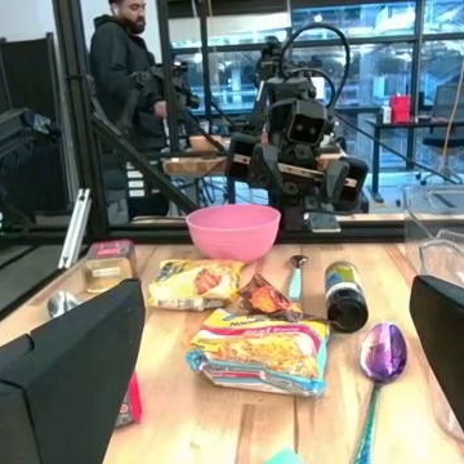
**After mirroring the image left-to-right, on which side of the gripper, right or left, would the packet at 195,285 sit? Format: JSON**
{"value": "right"}

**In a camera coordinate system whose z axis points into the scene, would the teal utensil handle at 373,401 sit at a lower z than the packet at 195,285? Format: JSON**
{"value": "yes"}

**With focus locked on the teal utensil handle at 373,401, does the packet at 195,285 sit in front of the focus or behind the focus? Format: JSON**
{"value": "behind the focus"}

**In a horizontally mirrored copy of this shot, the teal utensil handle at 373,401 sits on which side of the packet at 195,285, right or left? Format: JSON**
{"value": "left"}

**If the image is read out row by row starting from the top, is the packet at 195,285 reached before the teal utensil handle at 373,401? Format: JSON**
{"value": "yes"}

